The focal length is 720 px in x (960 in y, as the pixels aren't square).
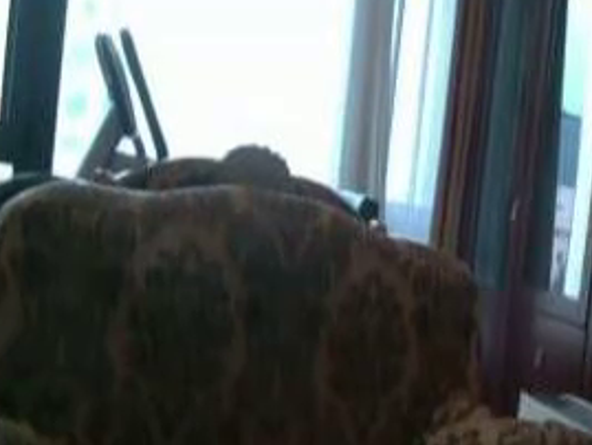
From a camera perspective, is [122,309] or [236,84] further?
[236,84]

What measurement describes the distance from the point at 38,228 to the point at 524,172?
2.277m

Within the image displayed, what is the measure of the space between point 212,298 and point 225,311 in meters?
0.031

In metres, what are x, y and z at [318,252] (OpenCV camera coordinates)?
(0.051, 0.046, 1.536)

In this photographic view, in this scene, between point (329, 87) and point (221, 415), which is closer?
point (221, 415)

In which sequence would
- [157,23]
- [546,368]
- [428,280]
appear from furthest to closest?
[157,23] > [546,368] > [428,280]

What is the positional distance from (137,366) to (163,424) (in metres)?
0.090

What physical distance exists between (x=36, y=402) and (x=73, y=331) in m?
0.102

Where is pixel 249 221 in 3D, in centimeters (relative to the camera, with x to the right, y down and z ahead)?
(-8.5, -0.1, 149.9)

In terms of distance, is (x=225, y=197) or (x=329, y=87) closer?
(x=225, y=197)

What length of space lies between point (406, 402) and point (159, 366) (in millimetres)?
503

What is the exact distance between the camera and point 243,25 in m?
3.560

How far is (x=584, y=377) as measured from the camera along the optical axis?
2.558 meters

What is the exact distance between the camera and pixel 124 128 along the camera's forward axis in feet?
8.098

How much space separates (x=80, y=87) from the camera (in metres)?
3.381

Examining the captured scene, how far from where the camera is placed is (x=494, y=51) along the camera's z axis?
3.556 metres

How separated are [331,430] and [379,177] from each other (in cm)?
222.2

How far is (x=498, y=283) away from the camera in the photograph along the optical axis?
325.2 centimetres

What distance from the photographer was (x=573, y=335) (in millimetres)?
2679

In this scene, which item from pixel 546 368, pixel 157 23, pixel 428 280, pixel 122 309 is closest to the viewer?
pixel 122 309

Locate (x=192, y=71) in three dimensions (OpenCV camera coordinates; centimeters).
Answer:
(-44.8, -51.6, 350.5)

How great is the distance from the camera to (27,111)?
3.303 meters

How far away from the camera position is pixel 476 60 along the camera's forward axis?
3640mm
